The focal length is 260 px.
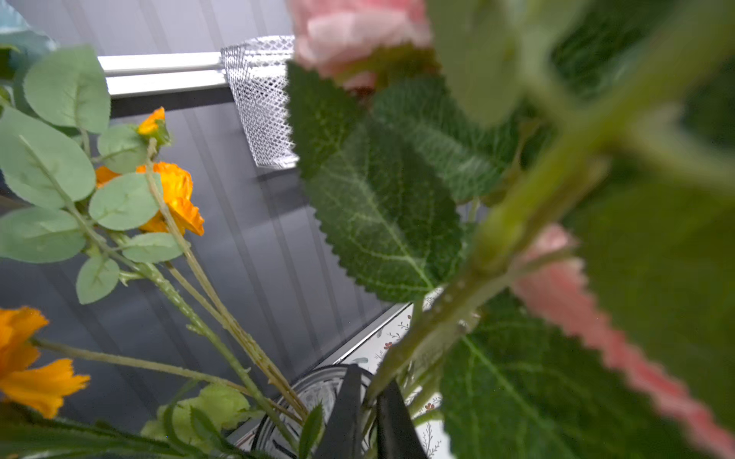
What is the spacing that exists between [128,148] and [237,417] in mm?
184

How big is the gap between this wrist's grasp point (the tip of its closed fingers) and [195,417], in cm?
12.8

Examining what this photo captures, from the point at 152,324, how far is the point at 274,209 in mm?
199

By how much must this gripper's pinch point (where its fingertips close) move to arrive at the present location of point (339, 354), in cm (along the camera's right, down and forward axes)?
(-5.4, 17.6, 40.2)

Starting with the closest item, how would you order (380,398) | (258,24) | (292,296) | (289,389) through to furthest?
(380,398), (289,389), (258,24), (292,296)

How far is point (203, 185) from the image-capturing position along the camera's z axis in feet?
1.07

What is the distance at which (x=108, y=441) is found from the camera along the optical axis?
0.376ft

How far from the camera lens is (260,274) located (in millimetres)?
393

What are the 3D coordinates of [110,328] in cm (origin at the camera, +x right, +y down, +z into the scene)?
(-29.5, 10.7, 29.4)

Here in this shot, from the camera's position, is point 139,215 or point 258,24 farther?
point 258,24

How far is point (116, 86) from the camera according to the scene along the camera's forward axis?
0.24 meters

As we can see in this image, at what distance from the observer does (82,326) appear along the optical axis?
28.0 cm

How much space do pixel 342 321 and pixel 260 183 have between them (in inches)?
11.81

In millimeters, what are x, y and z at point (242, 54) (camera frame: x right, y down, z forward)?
(-142, -187, 294)

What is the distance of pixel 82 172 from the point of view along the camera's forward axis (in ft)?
0.49

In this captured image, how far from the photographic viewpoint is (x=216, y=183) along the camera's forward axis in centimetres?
33.3

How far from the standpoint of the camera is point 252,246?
0.38 m

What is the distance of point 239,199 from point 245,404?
250mm

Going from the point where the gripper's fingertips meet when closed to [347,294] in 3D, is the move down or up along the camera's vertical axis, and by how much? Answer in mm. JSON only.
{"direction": "down", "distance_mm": 72}

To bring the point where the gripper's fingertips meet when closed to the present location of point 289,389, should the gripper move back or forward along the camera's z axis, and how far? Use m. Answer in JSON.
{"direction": "forward", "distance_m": 0.092}

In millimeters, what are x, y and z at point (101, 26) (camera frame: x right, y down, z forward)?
(-252, -179, 243)

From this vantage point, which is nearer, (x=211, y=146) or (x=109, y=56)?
(x=109, y=56)

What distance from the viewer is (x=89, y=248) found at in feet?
0.49

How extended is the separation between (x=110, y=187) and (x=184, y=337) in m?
0.26

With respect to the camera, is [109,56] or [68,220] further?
[109,56]

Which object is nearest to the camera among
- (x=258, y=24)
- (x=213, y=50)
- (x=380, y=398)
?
(x=380, y=398)

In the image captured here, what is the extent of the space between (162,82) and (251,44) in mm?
106
